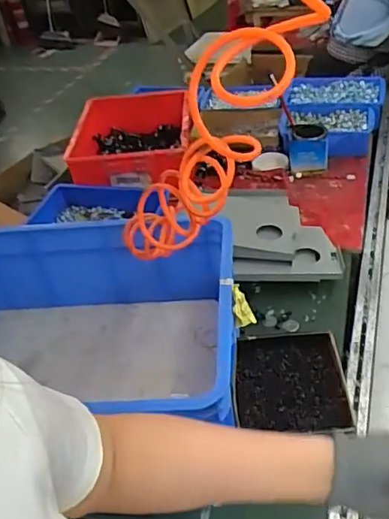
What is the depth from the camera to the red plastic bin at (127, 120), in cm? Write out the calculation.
Edge pixels: (69, 139), (187, 139)
Actual size across the line of sight ~ 31.3 cm
Apparent size = 187 - 69 = 118 px
Focal length ~ 540 px
Distance from the camera = focal length * actual size / apparent size = 540 * 31.3 / 118 = 143.2 cm
